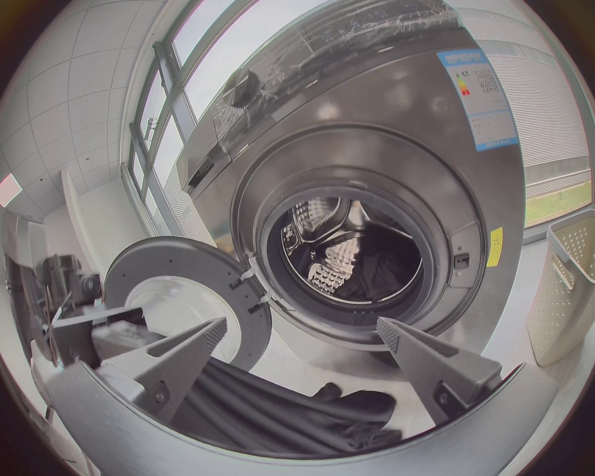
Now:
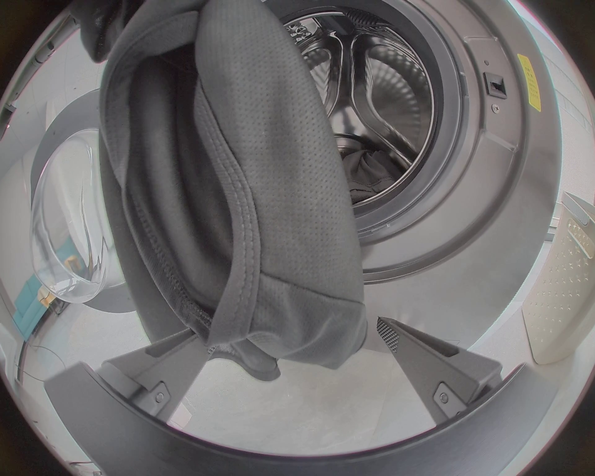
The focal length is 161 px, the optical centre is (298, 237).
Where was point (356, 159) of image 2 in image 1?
[374, 267]
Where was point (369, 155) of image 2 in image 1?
[382, 263]
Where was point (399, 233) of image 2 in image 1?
hidden
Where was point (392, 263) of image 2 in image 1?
hidden
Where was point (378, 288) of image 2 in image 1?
hidden
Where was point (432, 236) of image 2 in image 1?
[421, 330]
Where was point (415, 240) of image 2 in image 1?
hidden
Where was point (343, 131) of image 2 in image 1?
[358, 224]
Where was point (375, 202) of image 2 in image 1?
[389, 305]
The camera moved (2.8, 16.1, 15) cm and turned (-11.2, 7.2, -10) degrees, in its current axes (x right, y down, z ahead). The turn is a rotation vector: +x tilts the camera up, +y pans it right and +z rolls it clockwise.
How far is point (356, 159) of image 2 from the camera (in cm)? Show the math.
In image 1: (374, 267)
Lens distortion: too large to triangulate
Estimated depth ≈ 25.2 cm
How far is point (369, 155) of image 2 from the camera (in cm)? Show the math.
In image 1: (382, 263)
Lens distortion: too large to triangulate
Estimated depth ≈ 24.7 cm
